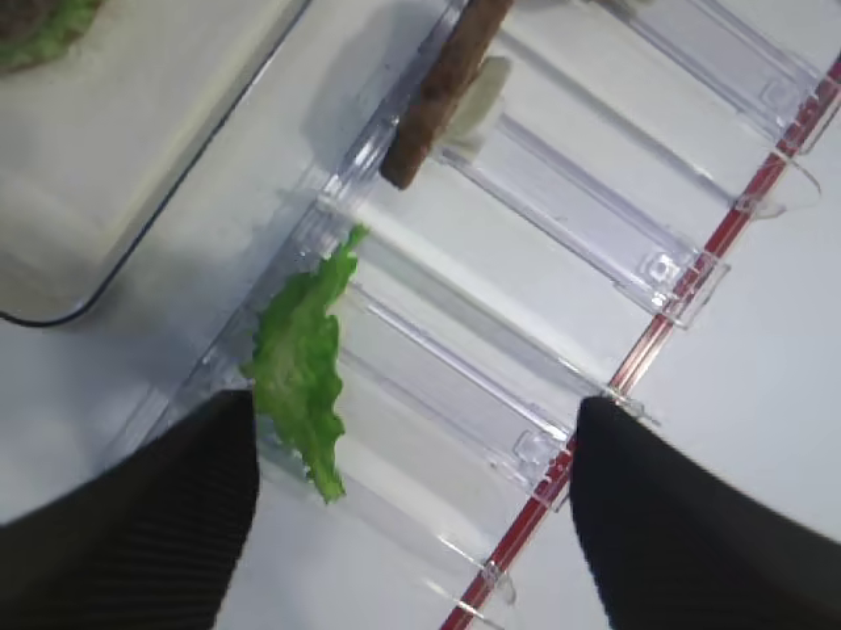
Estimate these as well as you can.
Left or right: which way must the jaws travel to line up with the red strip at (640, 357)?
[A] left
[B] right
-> [B] right
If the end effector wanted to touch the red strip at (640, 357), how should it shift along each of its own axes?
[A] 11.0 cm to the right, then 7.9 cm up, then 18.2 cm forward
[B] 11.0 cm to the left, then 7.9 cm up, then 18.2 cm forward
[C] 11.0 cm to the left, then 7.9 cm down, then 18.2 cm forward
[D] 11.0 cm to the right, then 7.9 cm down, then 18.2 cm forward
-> [D] 11.0 cm to the right, then 7.9 cm down, then 18.2 cm forward
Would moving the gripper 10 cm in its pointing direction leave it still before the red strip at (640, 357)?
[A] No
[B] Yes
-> [B] Yes
